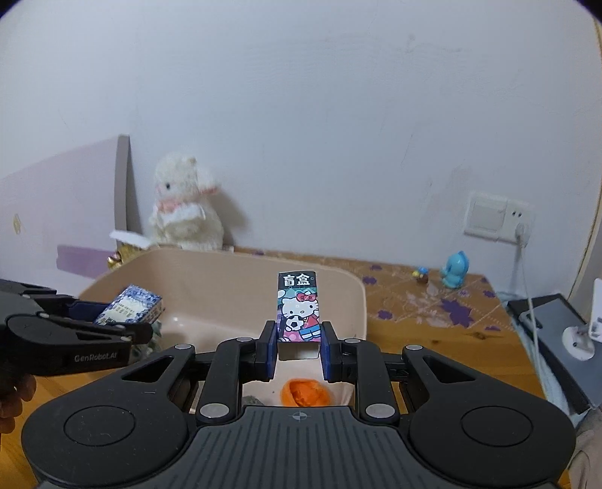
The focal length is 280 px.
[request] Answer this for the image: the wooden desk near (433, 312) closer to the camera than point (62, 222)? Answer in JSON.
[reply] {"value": true}
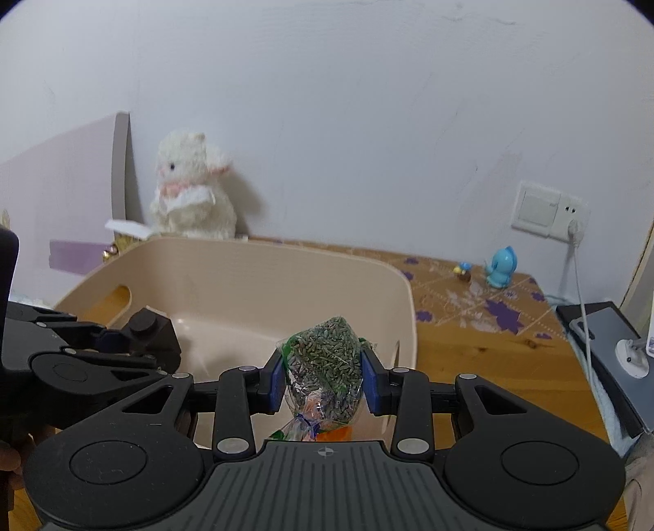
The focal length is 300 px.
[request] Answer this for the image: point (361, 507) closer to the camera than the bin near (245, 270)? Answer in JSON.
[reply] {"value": true}
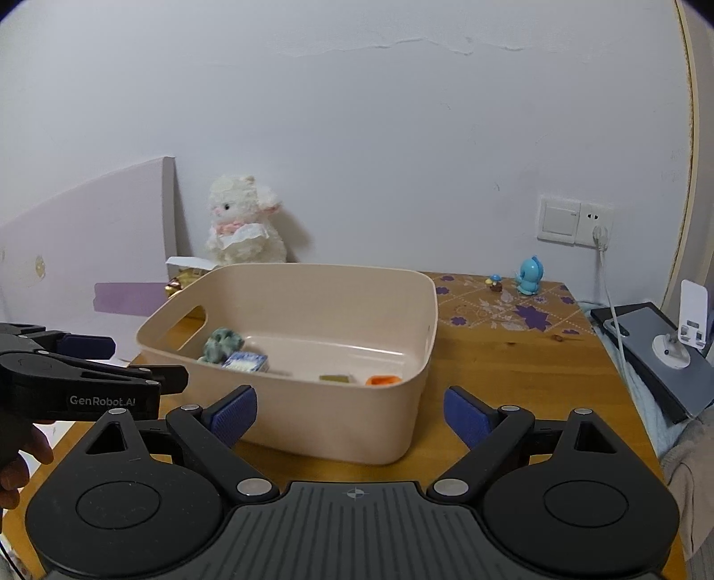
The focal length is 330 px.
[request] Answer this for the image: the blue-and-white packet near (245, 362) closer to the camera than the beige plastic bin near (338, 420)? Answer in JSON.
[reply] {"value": false}
